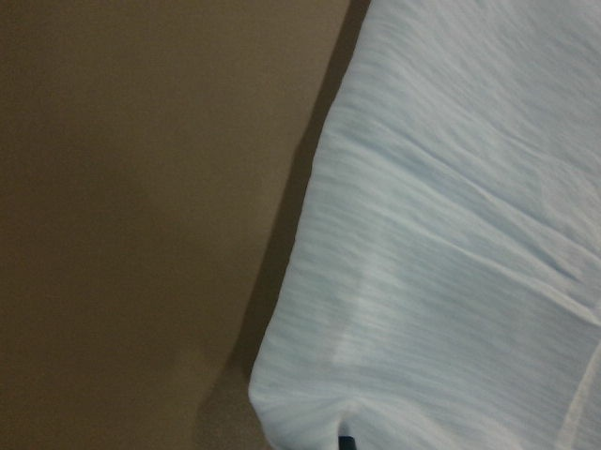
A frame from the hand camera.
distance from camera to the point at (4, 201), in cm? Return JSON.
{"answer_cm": 13.7}
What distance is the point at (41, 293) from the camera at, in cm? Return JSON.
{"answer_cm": 14.1}
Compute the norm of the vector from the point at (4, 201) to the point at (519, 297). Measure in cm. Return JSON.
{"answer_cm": 20.2}
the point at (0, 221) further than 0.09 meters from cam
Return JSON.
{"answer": true}
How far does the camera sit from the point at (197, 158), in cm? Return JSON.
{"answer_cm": 15.3}
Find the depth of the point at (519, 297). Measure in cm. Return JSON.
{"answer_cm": 19.2}
